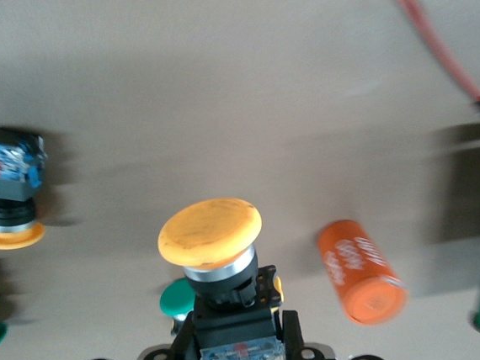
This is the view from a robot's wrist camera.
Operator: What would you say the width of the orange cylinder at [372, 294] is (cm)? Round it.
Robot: 4 cm
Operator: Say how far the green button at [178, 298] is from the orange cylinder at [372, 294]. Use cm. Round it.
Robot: 16 cm
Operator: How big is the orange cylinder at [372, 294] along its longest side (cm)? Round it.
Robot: 9 cm
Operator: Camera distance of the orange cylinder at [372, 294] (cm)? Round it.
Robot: 23 cm
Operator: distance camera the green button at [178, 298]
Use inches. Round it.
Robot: 11 in
